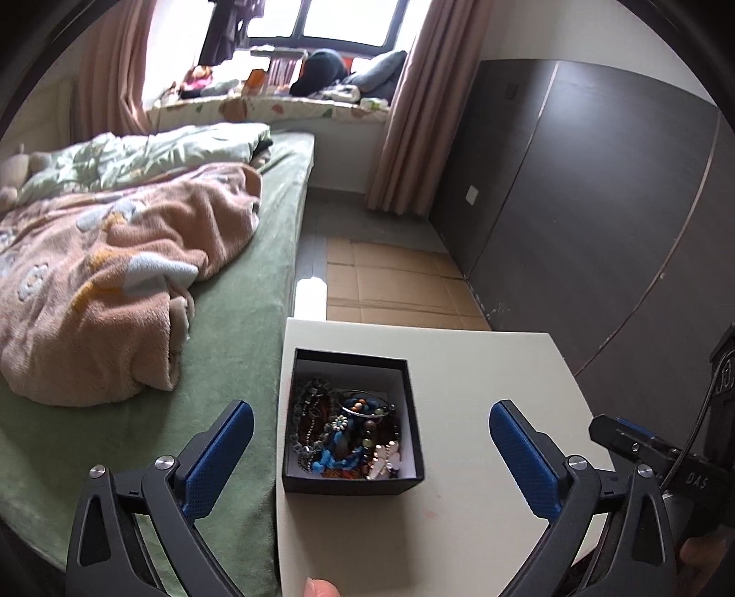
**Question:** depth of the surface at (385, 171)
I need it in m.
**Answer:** 1.431 meters

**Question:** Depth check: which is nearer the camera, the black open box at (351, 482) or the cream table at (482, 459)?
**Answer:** the black open box

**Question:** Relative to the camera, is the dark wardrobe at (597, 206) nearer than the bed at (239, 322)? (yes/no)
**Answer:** no

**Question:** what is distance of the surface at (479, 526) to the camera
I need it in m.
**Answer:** 0.203 meters

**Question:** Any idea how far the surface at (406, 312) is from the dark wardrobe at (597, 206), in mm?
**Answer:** 801 millimeters

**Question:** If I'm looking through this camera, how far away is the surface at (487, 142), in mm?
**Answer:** 1123 millimeters

